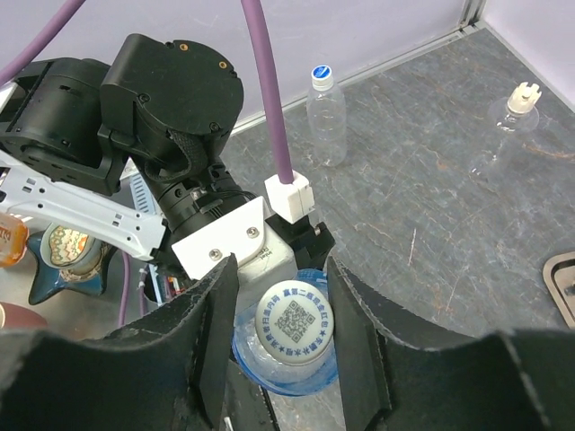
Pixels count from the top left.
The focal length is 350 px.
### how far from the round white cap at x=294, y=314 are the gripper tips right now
Around 1.0 in.

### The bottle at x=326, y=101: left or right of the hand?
Right.

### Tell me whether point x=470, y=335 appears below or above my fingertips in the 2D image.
Below.

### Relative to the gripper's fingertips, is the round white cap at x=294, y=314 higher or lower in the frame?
Lower.

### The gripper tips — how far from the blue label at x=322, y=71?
Around 16.9 in.

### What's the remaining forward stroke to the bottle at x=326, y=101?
Around 15.8 in.

